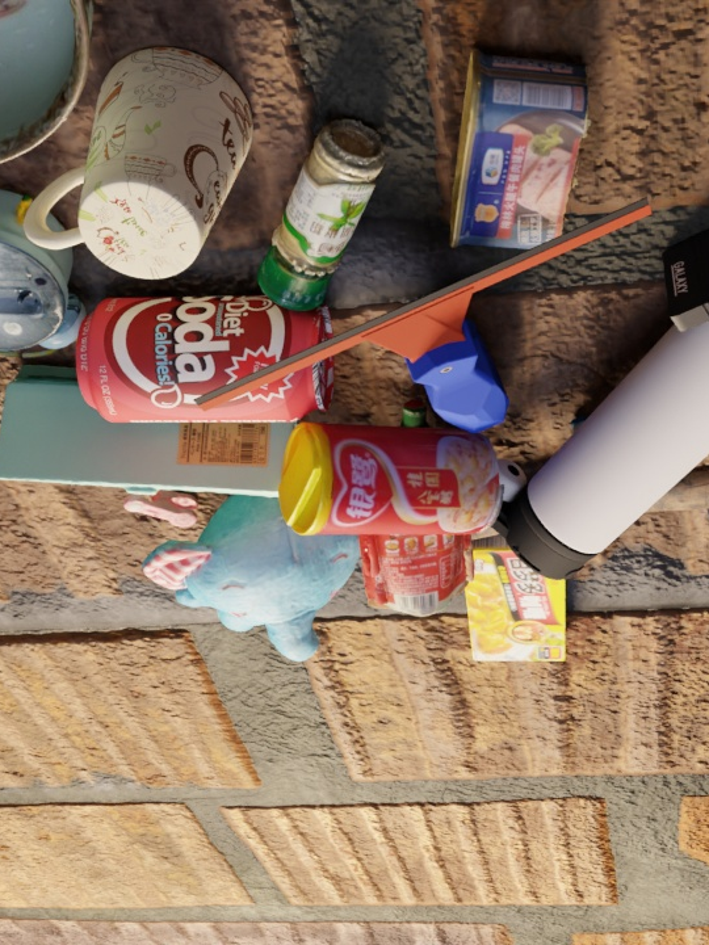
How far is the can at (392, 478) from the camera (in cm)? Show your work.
Opposite edges: (279, 484), (503, 494)
True size ~ 13.7 cm
Size in the image = sqrt((503 - 279)**2 + (494 - 484)**2) = 224 px
Focal length ~ 1200 px
Distance = focal length * true size / size in the image = 1200 * 13.7 / 224 = 73.4 cm
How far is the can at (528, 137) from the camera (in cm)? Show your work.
Opposite edges: (532, 58), (508, 249)
True size ~ 9.7 cm
Size in the image = sqrt((532 - 508)**2 + (249 - 58)**2) = 193 px
Distance = focal length * true size / size in the image = 1200 * 9.7 / 193 = 60.3 cm
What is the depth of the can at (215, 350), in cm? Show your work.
Opposite edges: (76, 366), (333, 366)
True size ~ 15.3 cm
Size in the image = 333 - 76 = 257 px
Distance = focal length * true size / size in the image = 1200 * 15.3 / 257 = 71.4 cm
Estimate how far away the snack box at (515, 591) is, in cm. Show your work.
Opposite edges: (498, 537), (498, 661)
True size ~ 9.5 cm
Size in the image = 661 - 537 = 124 px
Distance = focal length * true size / size in the image = 1200 * 9.5 / 124 = 91.9 cm
